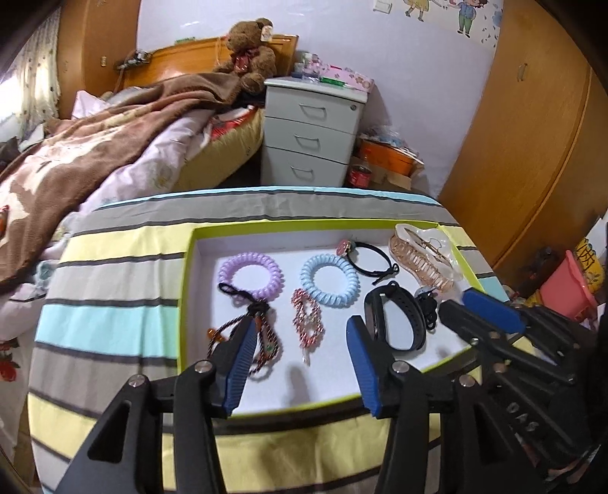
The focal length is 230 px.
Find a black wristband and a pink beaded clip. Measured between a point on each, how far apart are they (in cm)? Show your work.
Black wristband: at (395, 319), depth ≈ 19.2 cm
Pink beaded clip: at (307, 319), depth ≈ 18.1 cm
Difference across the image ≈ 8.0 cm
Depth difference = 19.2 - 18.1 = 1.1 cm
Distance = sqrt(difference across the image^2 + depth difference^2) = sqrt(8.0^2 + 1.1^2) = 8.1 cm
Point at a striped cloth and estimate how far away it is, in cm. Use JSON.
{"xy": [114, 323], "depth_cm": 14.7}
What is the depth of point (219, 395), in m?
0.065
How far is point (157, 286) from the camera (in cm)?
17.8
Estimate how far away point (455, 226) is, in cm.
32.0
